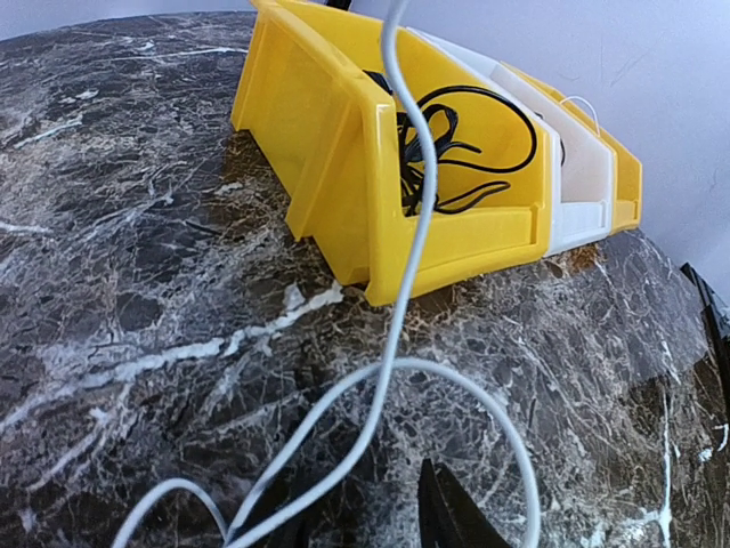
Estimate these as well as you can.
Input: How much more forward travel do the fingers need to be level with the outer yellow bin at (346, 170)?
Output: 77 mm
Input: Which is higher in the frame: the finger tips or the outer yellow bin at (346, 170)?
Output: the outer yellow bin at (346, 170)
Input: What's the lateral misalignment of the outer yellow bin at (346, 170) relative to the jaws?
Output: left 6 mm
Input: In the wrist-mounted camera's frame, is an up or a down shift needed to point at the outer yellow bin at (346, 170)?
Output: up
